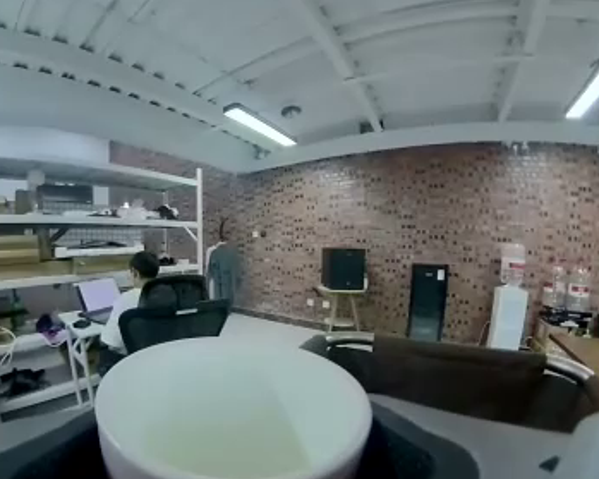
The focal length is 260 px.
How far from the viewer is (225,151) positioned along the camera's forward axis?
3726 millimetres

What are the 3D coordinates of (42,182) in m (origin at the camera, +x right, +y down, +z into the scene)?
(-1.766, -0.489, 1.262)

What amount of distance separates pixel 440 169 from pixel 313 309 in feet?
8.197

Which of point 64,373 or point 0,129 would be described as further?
point 0,129

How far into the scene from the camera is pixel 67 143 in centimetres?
295.2

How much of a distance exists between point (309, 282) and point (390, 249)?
121.4cm

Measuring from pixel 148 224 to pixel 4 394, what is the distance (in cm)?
178.9

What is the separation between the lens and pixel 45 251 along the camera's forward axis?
1200mm

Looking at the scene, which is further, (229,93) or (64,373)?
(229,93)

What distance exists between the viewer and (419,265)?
2827 mm

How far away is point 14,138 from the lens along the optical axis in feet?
6.972

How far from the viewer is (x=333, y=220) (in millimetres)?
3715

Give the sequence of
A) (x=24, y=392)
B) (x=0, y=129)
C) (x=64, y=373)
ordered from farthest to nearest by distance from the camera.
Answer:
(x=0, y=129) → (x=64, y=373) → (x=24, y=392)

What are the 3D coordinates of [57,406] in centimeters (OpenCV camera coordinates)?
(-168.0, 119.1, 108.4)

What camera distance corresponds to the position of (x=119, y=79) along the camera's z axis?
177.1 cm

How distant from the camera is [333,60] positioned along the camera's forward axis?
2.001m

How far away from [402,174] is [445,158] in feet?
1.807
